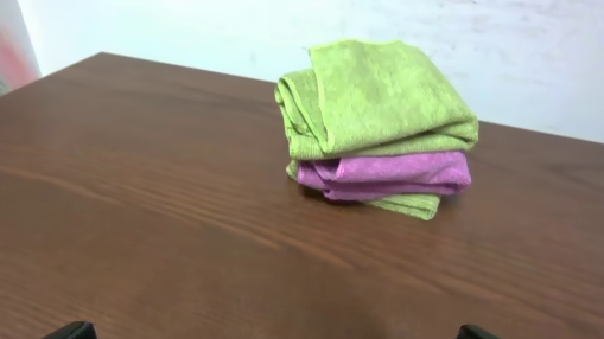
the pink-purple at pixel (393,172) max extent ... 147 millimetres
